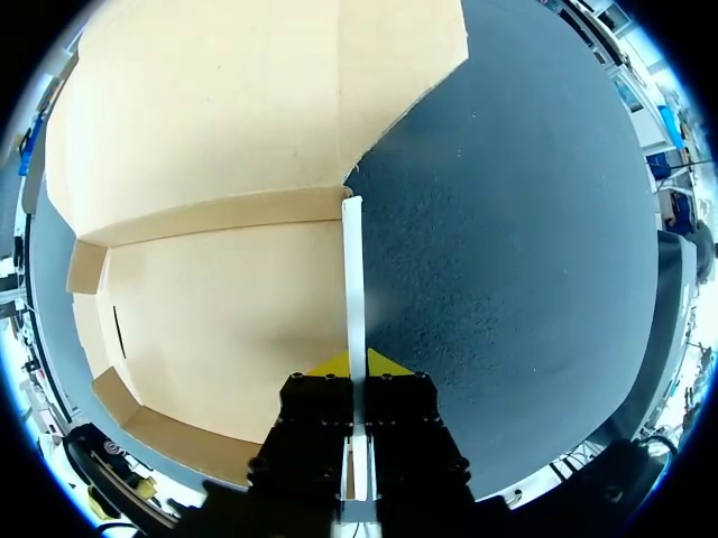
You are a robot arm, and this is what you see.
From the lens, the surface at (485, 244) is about 0.110 m away.
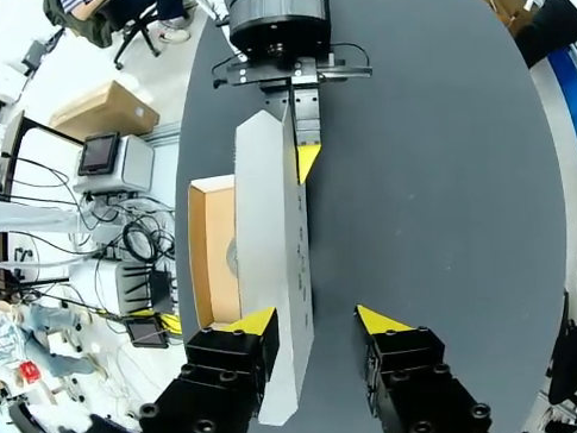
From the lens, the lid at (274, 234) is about 0.150 m away.
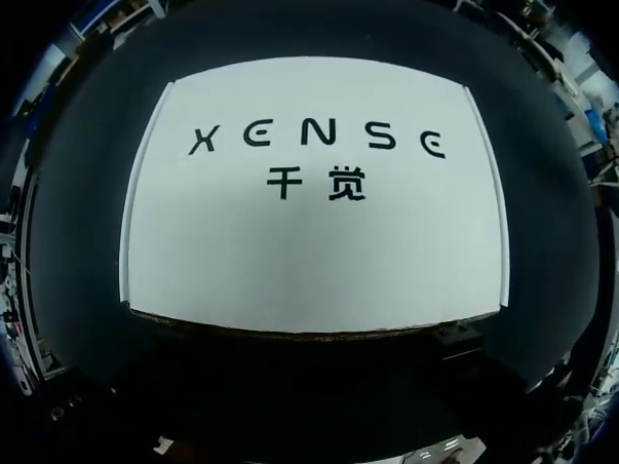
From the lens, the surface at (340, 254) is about 0.096 m away.
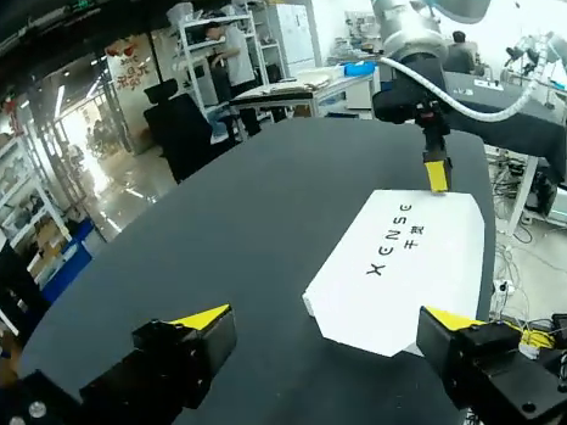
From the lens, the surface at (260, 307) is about 0.294 m away.
